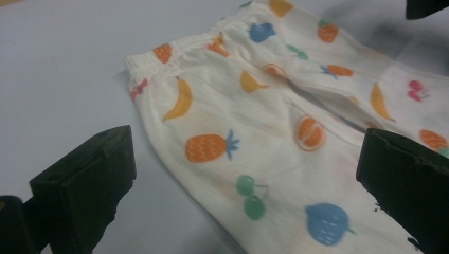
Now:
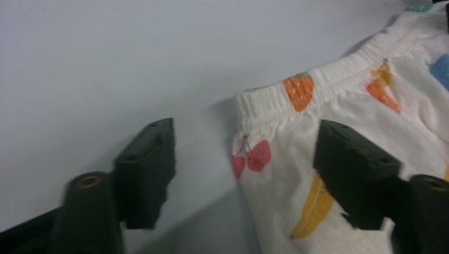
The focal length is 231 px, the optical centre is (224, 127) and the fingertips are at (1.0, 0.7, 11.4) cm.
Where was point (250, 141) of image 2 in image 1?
[137, 81]
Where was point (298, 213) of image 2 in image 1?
[167, 109]
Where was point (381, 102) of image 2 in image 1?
[216, 52]
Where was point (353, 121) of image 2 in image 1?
[197, 62]
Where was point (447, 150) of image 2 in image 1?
[258, 70]
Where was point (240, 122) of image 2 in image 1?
[129, 72]
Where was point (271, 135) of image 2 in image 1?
[150, 77]
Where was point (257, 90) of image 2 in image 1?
[136, 54]
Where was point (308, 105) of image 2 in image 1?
[170, 59]
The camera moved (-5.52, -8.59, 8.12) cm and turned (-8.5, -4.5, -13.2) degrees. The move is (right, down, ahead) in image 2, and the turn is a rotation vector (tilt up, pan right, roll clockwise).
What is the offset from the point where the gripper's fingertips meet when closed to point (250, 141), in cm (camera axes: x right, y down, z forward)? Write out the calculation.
Match in image 1: (137, 81)
Lens distortion: small
Without the rotation = (137, 81) rotated by (8.5, 4.5, 13.2) degrees = (170, 29)
Disparity in y = 29 − 141 = -112 px
Pixels from centre = 29 − 127 = -98 px
Depth = (focal length × move down − pixels from centre × move ahead) / disparity = (231 × (-8.59) − (-98) × 8.12) / (-112) = (-1984.29 − (-795.76)) / (-112) = -1188.53 / (-112) = 10.6 cm
Right of the camera = (x − centre x) × depth / focal length = (250 − 224) × 10.6 / 231 = 1.2 cm
Down from the camera = (y − centre y) × depth / focal length = (141 − 127) × 10.6 / 231 = 0.6 cm
From the fingertips = (right, down, depth) − fingertips = (1.2, 0.6, 10.6) − (1.0, 0.7, 11.4) = (0.2, -0.1, -0.8) cm
Would closing now pinch that exact spot? yes
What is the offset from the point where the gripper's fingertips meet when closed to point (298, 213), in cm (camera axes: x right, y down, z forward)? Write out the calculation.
Match in image 1: (167, 109)
Lens distortion: small
Without the rotation = (167, 109) rotated by (8.5, 4.5, 13.2) degrees = (194, 64)
Disparity in y = 64 − 213 = -149 px
Pixels from centre = 64 − 127 = -63 px
Depth = (focal length × move down − pixels from centre × move ahead) / disparity = (231 × (-8.59) − (-63) × 8.12) / (-149) = (-1984.29 − (-511.56)) / (-149) = -1472.73 / (-149) = 9.9 cm
Right of the camera = (x − centre x) × depth / focal length = (298 − 224) × 9.9 / 231 = 3.2 cm
Down from the camera = (y − centre y) × depth / focal length = (213 − 127) × 9.9 / 231 = 3.7 cm
From the fingertips = (right, down, depth) − fingertips = (3.2, 3.7, 9.9) − (1.0, 0.7, 11.4) = (2.2, 3.0, -1.5) cm
Would closing now pinch that exact spot? no
